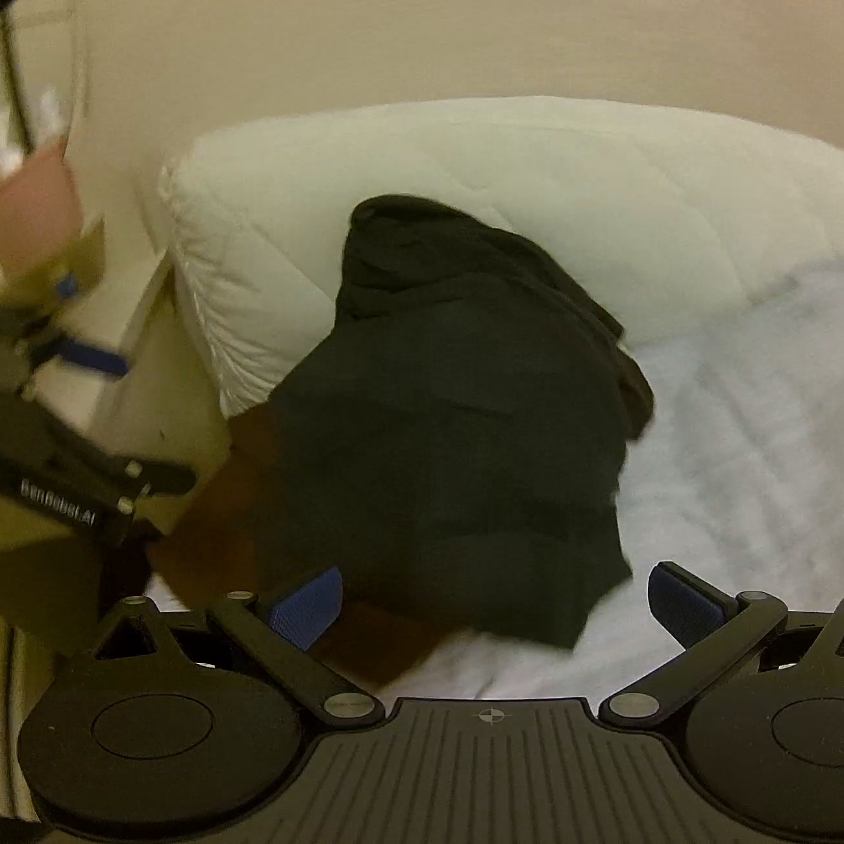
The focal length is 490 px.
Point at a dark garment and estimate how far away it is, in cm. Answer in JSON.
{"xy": [461, 420], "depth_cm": 36.0}
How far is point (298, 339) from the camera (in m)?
0.450
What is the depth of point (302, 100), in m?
0.426
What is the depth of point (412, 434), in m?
0.360
